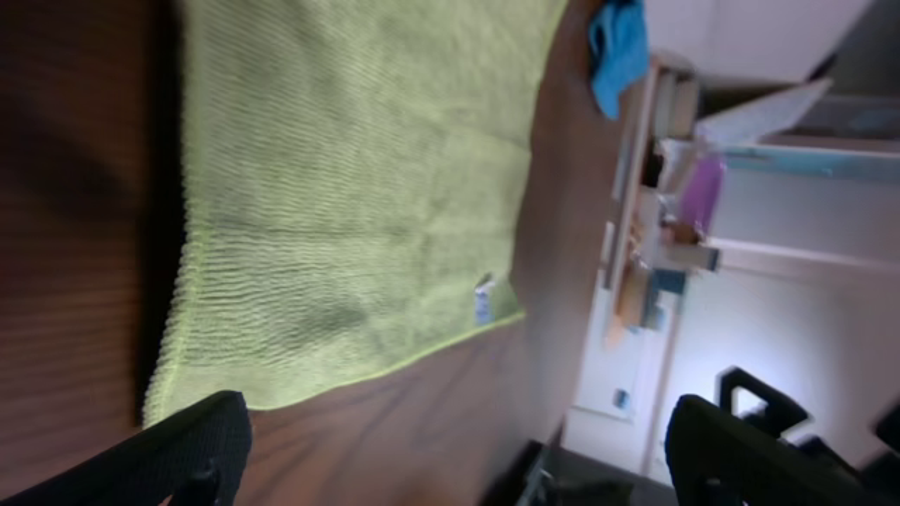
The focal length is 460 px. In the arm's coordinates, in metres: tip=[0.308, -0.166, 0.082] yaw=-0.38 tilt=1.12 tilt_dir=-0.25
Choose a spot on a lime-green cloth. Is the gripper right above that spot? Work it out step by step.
Lime-green cloth: at (360, 97)
Spot straight below the gripper: (217, 337)
Offset right in the picture ≈ 0.088 m
Offset up in the picture ≈ 0.062 m
Picture right, in the arm's axes = (cos(yaw), sin(yaw)) = (cos(-0.38), sin(-0.38)) = (0.929, -0.371)
Picture up, in the arm's axes = (-sin(yaw), cos(yaw)) = (0.371, 0.929)
Move = offset right · picture right + offset up · picture up = 0.088 · (0.929, -0.371) + 0.062 · (0.371, 0.929) = (0.105, 0.025) m
Target = tip + move = (0.308, -0.166) + (0.105, 0.025) = (0.413, -0.141) m
Distance to move = √(0.105² + 0.025²) = 0.108 m
Lined up (within 0.02 m)? 0.108 ≥ 0.02, so no
